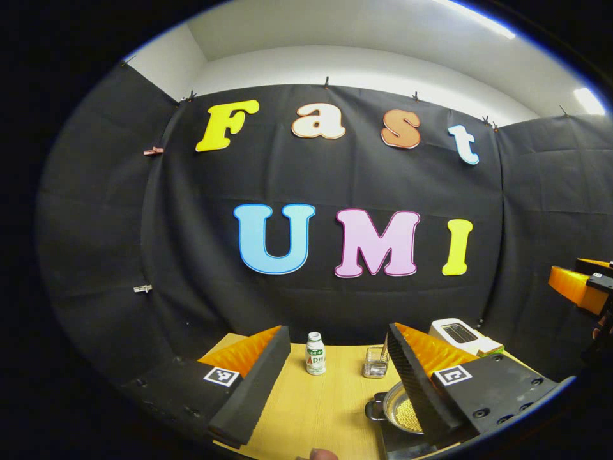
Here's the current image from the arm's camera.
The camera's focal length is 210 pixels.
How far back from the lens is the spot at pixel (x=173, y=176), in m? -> Roughly 0.814 m
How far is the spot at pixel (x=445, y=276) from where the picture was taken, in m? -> Roughly 0.726 m
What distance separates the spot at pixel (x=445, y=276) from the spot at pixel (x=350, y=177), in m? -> Roughly 0.651 m
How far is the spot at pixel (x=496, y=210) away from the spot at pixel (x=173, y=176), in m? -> Roughly 1.645 m
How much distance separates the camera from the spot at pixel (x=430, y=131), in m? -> Roughly 0.785 m
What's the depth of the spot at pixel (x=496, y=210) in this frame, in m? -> Roughly 0.712 m
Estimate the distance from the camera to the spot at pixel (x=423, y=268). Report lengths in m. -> Roughly 0.739 m
